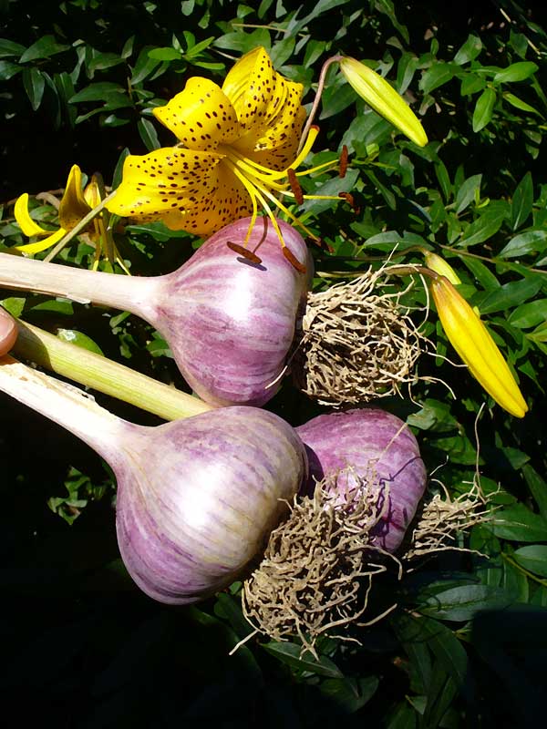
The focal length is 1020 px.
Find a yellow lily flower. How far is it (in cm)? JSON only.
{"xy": [221, 153], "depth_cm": 32.3}
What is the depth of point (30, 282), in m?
0.310
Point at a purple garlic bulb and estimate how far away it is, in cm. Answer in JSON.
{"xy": [369, 456], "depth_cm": 31.6}
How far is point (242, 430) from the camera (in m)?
0.287
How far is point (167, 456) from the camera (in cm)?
28.8
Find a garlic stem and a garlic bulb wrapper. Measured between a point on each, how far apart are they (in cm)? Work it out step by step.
Garlic stem: pixel (104, 374), depth: about 30.7 cm
Garlic bulb wrapper: pixel (205, 501), depth: about 27.8 cm
Difference in the image plane: about 4.7 cm
Depth difference = 30.7 - 27.8 = 2.9 cm
Straight-line distance = sqrt(difference in the image plane^2 + depth difference^2) = sqrt(4.7^2 + 2.9^2) = 5.5 cm
